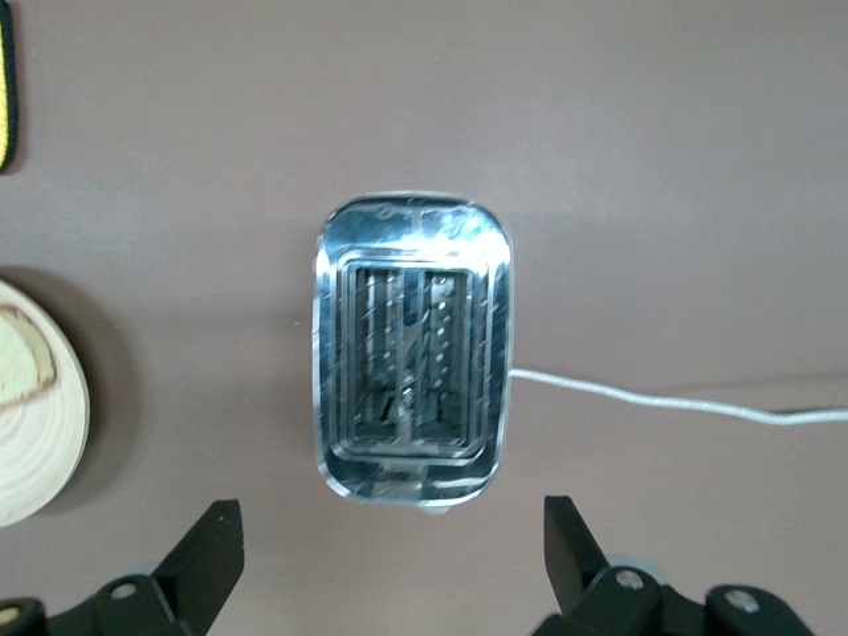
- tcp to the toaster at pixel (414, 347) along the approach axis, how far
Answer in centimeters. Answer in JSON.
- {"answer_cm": 24.2}
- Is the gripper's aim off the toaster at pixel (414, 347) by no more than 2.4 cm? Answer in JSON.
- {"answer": true}
